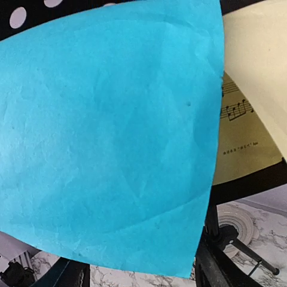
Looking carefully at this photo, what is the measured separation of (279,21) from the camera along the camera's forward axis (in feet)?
0.27

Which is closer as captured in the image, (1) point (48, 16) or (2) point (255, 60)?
(2) point (255, 60)

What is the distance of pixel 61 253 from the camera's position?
7.4 centimetres

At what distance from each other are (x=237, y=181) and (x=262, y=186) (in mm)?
21

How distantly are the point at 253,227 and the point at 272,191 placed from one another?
0.14m

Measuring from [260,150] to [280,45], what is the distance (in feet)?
0.28

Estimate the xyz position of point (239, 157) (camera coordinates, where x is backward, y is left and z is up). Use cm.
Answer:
(-14.7, -7.4, -1.1)

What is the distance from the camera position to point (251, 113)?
0.466 feet

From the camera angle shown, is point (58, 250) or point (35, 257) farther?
point (35, 257)

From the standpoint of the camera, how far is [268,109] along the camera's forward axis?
0.08 m

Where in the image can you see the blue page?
(83,131)

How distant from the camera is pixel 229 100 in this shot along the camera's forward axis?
0.14 meters

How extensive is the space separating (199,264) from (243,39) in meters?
0.11

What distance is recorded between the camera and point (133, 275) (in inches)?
20.84

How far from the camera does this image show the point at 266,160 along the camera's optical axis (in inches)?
5.63

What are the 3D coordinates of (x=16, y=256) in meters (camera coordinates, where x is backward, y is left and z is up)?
(-0.696, 0.562, -0.504)

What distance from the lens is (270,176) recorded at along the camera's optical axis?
138mm

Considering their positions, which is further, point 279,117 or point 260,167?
point 260,167
